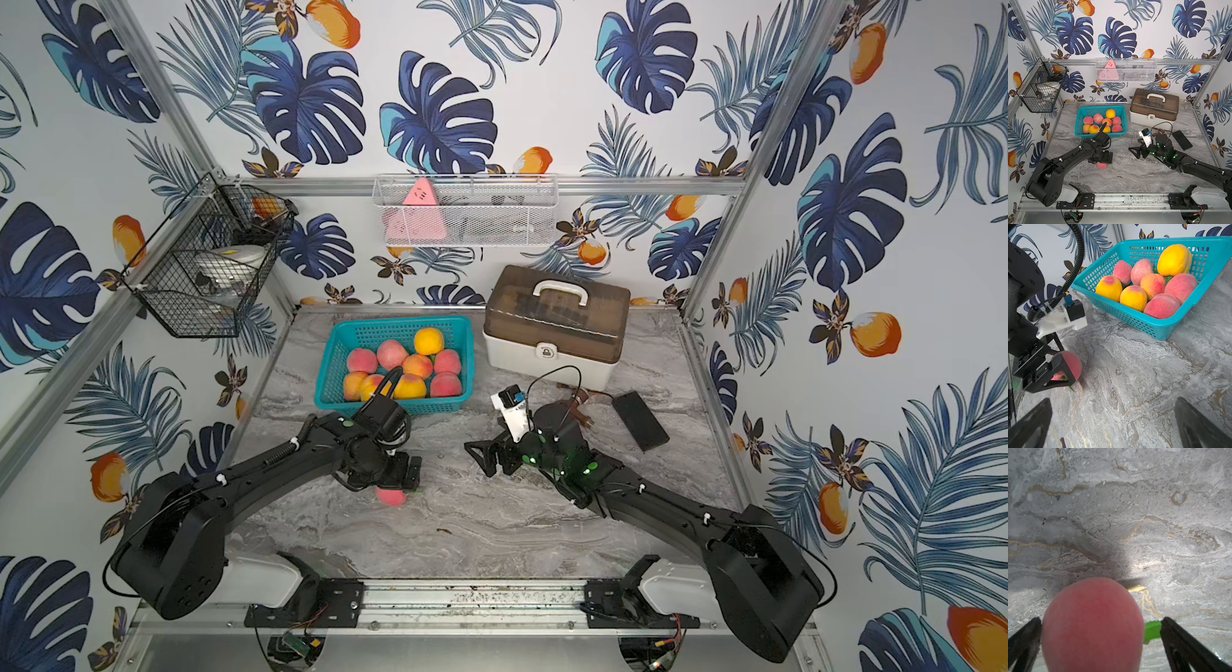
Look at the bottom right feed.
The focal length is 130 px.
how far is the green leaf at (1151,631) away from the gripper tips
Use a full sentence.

The green leaf at (1151,631) lies roughly 9.2 centimeters from the fingertips.

